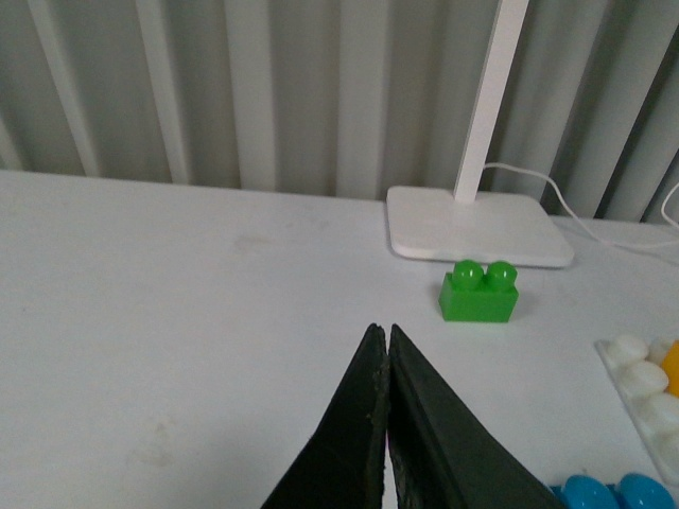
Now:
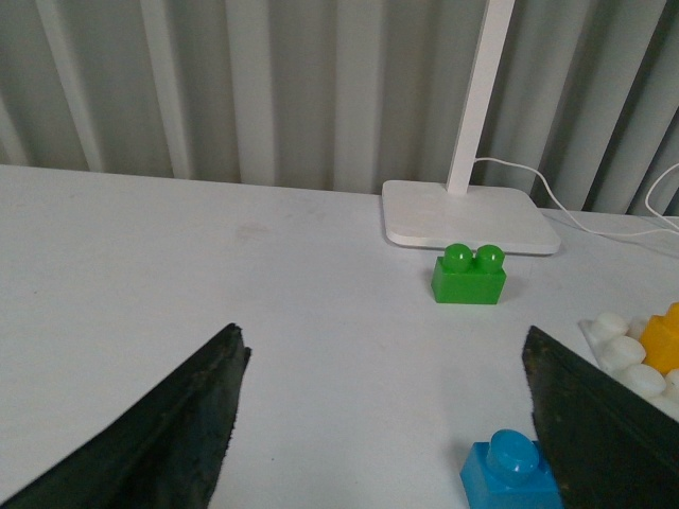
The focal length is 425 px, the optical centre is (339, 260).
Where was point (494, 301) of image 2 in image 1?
[506, 320]
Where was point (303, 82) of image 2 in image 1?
[305, 83]
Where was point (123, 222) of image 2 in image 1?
[118, 231]
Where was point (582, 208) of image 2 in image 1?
[595, 214]
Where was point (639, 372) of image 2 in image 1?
[662, 403]
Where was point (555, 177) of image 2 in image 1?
[567, 180]
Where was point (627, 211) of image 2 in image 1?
[642, 218]
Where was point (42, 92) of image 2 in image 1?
[35, 94]
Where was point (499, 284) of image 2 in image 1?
[510, 303]
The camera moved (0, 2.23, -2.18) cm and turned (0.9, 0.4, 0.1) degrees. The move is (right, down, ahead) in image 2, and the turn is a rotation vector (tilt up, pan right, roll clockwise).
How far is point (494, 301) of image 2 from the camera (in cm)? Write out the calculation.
In image 1: (506, 320)
Lens distortion: small
Without the rotation = (506, 320) rotated by (-0.9, -0.4, -0.1) degrees = (503, 326)
Parallax in y = 326 - 301 = 25 px
Pixels from centre = 326 - 260 = 66 px
Depth = (focal length · move down - pixels from centre · move ahead) / parallax = (425 · 2.23 - 66 · (-2.18)) / 25 = (947.75 - (-143.88)) / 25 = 1091.63 / 25 = 43.7 cm
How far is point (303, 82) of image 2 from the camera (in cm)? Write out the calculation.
In image 1: (305, 83)
Lens distortion: small
Without the rotation = (305, 83) rotated by (-0.9, -0.4, -0.1) degrees = (302, 91)
Parallax in y = 91 - 82 = 9 px, too small to triangulate
Estimated depth ≈ 62.7 cm
